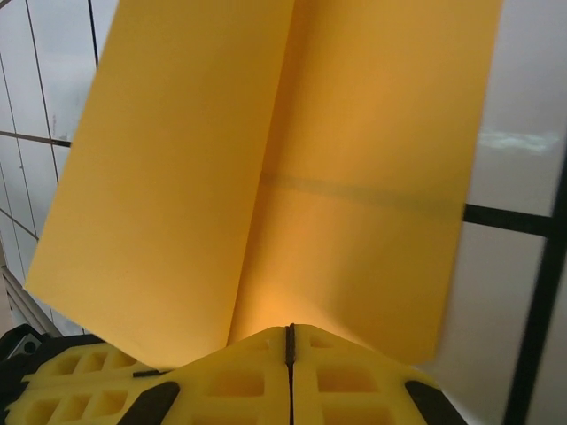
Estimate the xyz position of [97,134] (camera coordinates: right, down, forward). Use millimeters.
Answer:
(-51, -23, 96)

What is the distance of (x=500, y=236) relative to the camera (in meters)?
0.07

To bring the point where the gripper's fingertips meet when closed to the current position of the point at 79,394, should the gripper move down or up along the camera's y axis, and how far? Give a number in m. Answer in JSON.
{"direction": "down", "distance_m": 0.030}

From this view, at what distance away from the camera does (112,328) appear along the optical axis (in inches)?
4.22

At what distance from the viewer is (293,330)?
0.09m

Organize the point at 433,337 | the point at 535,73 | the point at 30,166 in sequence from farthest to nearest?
the point at 30,166 > the point at 433,337 > the point at 535,73

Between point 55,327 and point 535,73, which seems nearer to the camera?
point 535,73

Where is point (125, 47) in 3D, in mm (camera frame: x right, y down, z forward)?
(-43, -46, 94)

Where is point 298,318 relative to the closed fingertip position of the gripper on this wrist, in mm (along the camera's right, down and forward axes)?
(3, -1, 22)

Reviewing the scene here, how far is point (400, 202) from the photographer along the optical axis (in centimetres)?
8.4

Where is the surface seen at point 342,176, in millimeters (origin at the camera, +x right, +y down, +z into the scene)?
(16, -11, 94)

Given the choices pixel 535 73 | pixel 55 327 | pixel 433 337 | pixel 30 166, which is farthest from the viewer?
pixel 55 327

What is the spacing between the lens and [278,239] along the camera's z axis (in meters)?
0.11

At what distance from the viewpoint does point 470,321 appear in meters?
0.08

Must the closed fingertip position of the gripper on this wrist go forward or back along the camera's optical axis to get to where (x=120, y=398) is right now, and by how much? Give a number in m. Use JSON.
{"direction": "forward", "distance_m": 0.032}

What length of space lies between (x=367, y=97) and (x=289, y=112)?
2.5cm

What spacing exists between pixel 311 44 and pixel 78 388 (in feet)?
0.46

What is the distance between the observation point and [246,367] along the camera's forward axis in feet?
0.23

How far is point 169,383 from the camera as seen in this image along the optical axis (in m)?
0.06

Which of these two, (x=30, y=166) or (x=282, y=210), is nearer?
(x=282, y=210)

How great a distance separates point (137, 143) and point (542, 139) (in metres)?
0.09

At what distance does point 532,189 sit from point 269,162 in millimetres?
69

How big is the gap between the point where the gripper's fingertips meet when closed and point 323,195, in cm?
4.2

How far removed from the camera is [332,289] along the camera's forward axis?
103 mm

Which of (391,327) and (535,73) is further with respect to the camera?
(391,327)

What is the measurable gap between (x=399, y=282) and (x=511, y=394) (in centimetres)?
3.3

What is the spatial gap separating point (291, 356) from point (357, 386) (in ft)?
0.05
